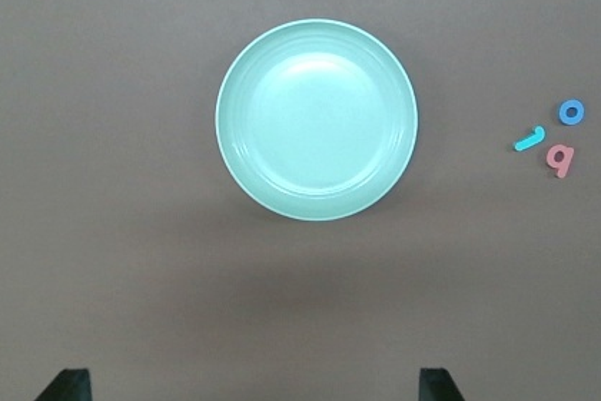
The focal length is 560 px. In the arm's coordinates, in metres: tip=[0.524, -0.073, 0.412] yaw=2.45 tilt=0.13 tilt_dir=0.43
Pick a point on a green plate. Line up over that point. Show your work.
Green plate: pixel (318, 110)
Where the gripper would land: (304, 149)
Error right in the picture ≈ 0.014 m
Error up in the picture ≈ 0.039 m
Picture right, in the arm's axes = (cos(yaw), sin(yaw)) = (cos(2.45), sin(2.45)) = (-0.770, 0.638)
Picture up, in the arm's axes = (-sin(yaw), cos(yaw)) = (-0.638, -0.770)
Move = error right · picture right + error up · picture up = 0.014 · (-0.770, 0.638) + 0.039 · (-0.638, -0.770) = (-0.036, -0.021) m
New position = tip + move = (0.524, -0.073) + (-0.036, -0.021) = (0.488, -0.094) m
Distance to move = √((-0.036)² + (-0.021)²) = 0.042 m
Already lined up (within 0.02 m)? 0.042 ≥ 0.02, so no
